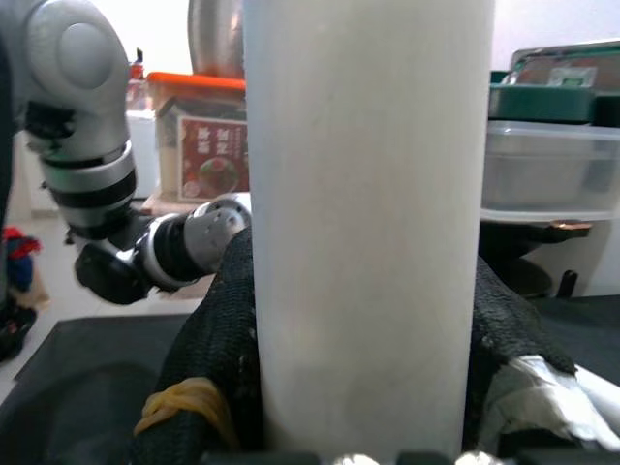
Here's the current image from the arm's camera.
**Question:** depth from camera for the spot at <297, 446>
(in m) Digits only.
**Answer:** 0.061

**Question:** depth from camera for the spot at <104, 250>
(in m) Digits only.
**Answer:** 0.357

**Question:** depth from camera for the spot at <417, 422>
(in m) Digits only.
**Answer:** 0.058

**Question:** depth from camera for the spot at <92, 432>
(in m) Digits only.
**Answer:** 0.293

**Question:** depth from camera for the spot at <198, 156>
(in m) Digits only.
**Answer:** 0.824

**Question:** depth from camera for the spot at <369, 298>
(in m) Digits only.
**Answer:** 0.054

